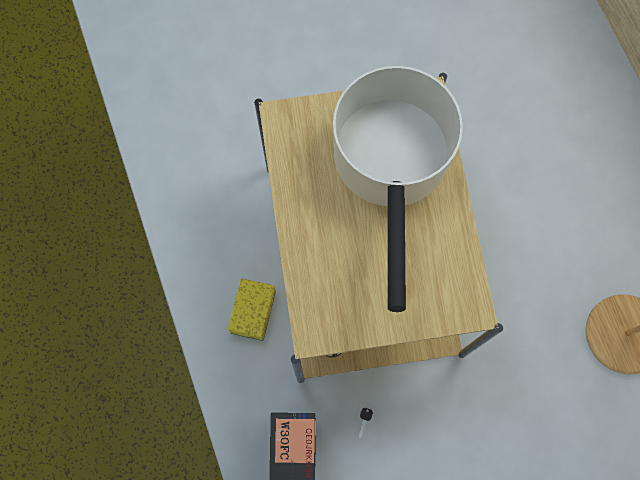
Checking the spot at (x=444, y=331) against the sponge at (x=252, y=309), the farther from the camera turns out to be the sponge at (x=252, y=309).
Along the camera's viewing axis, the pot at (x=395, y=145) is 108 centimeters out.
Seen from the camera, the spot at (x=29, y=387) lies at a depth of 199 centimeters.
The distance from the camera to the spot at (x=607, y=318) is 127 centimeters.
Of the pair the spot at (x=145, y=357) and the spot at (x=442, y=114), the one farther out is the spot at (x=145, y=357).
The range from the camera to the spot at (x=80, y=118) is 220 centimeters.
The camera is separated from the spot at (x=26, y=125) by 220 centimeters.
